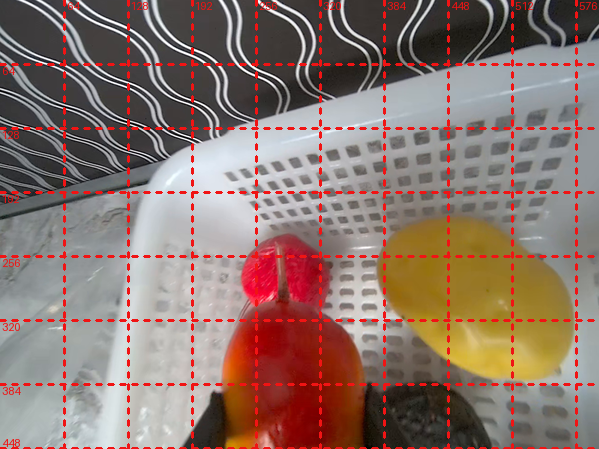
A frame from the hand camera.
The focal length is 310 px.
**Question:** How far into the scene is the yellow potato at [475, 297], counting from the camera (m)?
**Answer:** 0.142 m

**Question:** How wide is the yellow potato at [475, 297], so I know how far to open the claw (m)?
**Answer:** 0.064 m

